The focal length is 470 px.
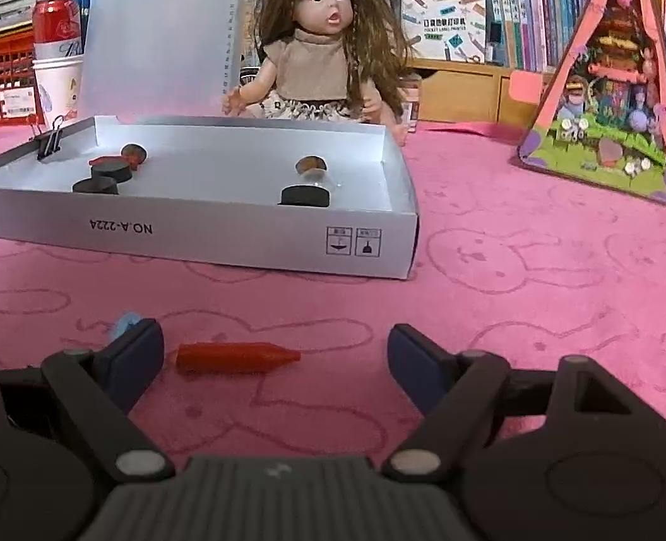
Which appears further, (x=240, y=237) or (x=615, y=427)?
(x=240, y=237)

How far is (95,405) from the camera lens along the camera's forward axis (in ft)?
0.226

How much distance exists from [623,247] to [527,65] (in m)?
0.399

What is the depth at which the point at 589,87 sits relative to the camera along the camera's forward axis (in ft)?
1.300

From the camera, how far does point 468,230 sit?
1.000 ft

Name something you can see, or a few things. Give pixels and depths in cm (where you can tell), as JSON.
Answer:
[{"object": "clear clipboard", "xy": [165, 15]}, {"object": "triangular toy house", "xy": [607, 97], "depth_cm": 39.1}, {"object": "white box", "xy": [184, 233], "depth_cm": 23.2}, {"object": "paper cup", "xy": [57, 65], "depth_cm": 48.8}, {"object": "doll", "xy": [323, 47], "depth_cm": 49.8}]

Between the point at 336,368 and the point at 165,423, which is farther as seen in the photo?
the point at 336,368

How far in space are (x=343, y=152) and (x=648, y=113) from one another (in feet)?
1.032

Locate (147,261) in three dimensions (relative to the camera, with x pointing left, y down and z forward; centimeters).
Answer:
(9.8, -0.3, 23.7)

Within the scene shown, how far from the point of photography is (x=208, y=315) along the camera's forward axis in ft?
0.667

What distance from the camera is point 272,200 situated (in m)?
0.325

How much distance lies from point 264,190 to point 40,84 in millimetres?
414

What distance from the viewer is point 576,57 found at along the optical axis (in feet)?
1.240

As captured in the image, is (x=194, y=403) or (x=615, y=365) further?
(x=615, y=365)

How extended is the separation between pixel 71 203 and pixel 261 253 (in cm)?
10.9

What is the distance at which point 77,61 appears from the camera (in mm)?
507

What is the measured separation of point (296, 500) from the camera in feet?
0.173

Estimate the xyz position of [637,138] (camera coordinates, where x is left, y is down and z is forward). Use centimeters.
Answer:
(-30.7, -11.8, 38.4)
